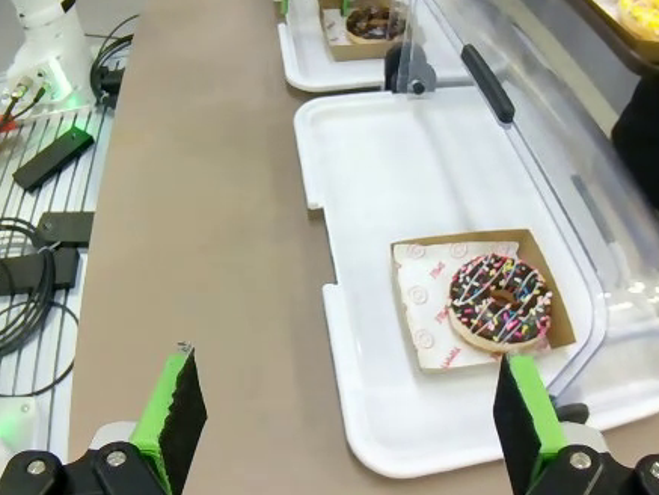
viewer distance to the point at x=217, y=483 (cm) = 40
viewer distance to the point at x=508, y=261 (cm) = 48
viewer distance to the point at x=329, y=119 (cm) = 65
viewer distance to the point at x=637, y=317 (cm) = 30
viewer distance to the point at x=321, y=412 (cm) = 44
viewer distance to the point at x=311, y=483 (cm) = 40
